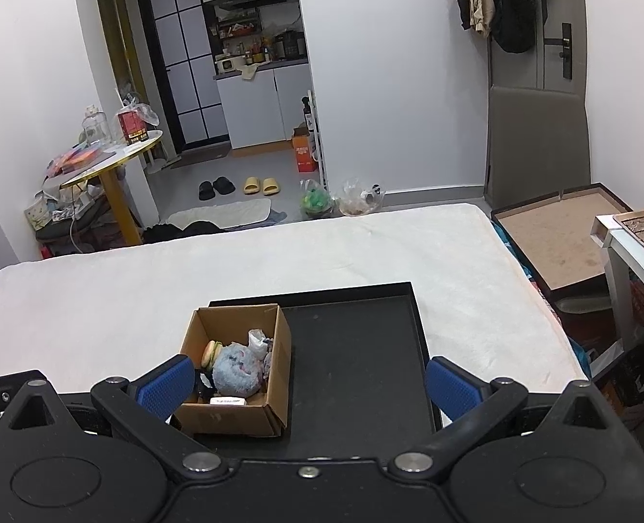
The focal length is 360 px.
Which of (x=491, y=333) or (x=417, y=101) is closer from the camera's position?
(x=491, y=333)

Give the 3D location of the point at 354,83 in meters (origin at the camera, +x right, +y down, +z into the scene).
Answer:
(0.164, -0.867, 1.594)

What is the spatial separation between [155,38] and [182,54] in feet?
1.132

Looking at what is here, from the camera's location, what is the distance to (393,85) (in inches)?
63.02

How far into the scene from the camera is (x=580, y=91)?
874 mm

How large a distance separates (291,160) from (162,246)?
187.4 centimetres

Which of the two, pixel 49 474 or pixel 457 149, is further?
pixel 457 149

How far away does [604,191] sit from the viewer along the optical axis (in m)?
0.812

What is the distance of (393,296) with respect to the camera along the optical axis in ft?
2.275

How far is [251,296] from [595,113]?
1.165m

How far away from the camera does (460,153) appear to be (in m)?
1.815

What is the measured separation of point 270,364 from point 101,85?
1.869m

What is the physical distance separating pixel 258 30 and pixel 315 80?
1.729 metres

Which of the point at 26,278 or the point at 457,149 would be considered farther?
the point at 457,149

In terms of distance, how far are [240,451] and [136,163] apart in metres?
1.952

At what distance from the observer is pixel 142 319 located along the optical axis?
2.440 ft

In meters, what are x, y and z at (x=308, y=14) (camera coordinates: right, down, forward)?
(-0.052, -1.143, 1.378)

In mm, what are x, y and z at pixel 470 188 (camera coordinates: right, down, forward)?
(860, -423, 1926)

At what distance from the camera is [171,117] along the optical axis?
3.169 meters

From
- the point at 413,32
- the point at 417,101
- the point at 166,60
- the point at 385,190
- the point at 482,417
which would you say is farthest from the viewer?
the point at 166,60

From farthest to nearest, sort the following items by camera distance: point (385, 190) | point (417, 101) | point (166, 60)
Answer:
point (166, 60) → point (385, 190) → point (417, 101)

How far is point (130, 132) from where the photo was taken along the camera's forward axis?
120.1 cm

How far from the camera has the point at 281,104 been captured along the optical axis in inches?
108.38
